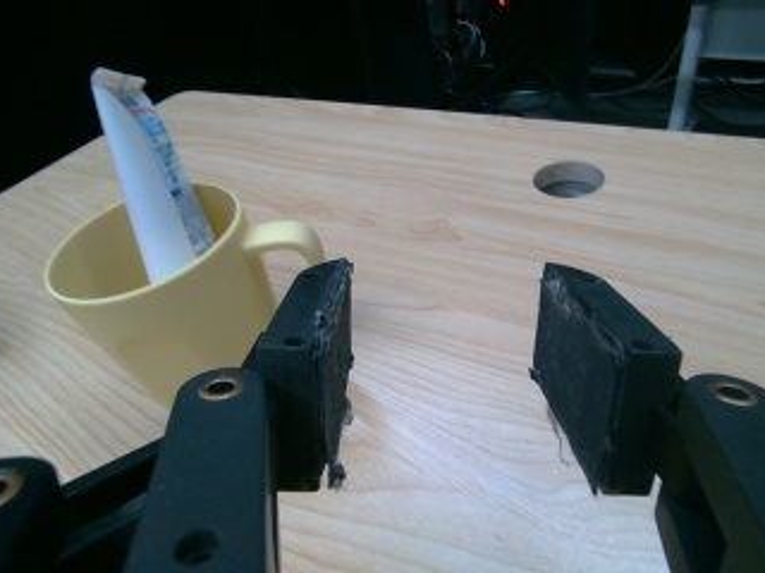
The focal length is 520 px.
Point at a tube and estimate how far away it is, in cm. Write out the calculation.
Pixel: (151, 173)
Opposite edges: (120, 178), (177, 159)
Size in pixels = sqrt((177 - 120)^2 + (178 - 159)^2) = 60 px
Real size ≈ 2.5 cm
Distance = focal length * real size / size in pixels = 520 * 2.5 / 60 = 21.7 cm
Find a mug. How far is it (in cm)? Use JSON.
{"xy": [166, 297], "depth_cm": 20.6}
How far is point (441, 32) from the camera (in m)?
1.691
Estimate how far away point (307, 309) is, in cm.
8.7
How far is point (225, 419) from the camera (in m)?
0.064
